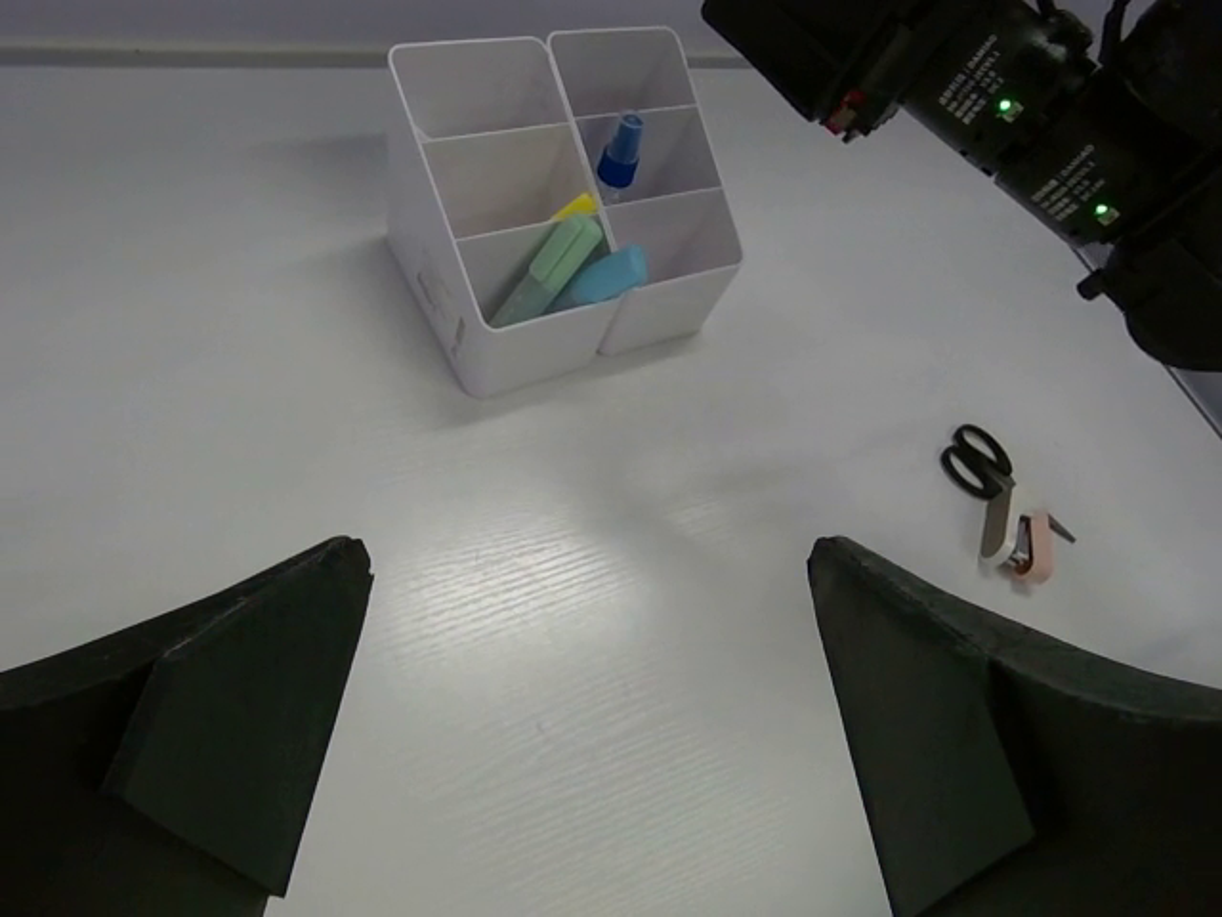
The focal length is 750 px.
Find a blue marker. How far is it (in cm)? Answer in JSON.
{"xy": [621, 151], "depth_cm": 43.1}
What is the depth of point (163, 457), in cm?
38.8
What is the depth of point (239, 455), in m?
0.401
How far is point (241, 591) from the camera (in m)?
0.111
